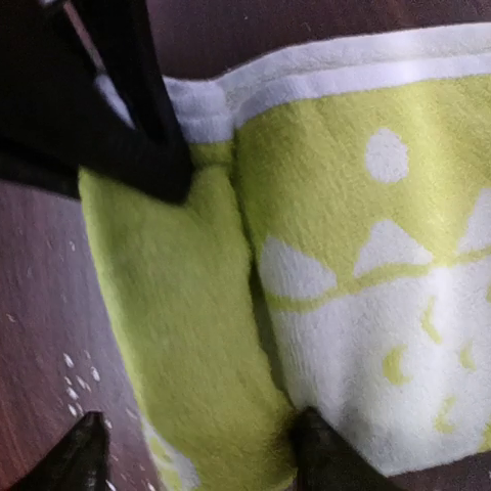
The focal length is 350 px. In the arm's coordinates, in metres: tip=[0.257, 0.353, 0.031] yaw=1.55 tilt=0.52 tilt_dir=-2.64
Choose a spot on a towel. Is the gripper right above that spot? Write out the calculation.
Towel: at (357, 178)
Going straight down, the gripper lands at: (200, 429)
Gap right in the picture ≈ 0.045 m
Gap up in the picture ≈ 0.070 m
Picture right, in the arm's axes = (cos(yaw), sin(yaw)) = (cos(1.55), sin(1.55)) = (0.021, 1.000)
Picture up, in the arm's axes = (-sin(yaw), cos(yaw)) = (-1.000, 0.021)
Move = gap right * picture right + gap up * picture up = 0.045 * (0.021, 1.000) + 0.070 * (-1.000, 0.021) = (-0.069, 0.046) m
New position = tip + move = (0.257, 0.353) + (-0.069, 0.046) = (0.188, 0.399) m
Length of the move = sqrt((-0.069)^2 + 0.046^2) = 0.083 m
Lined up (within 0.02 m)? 0.083 >= 0.02, so no
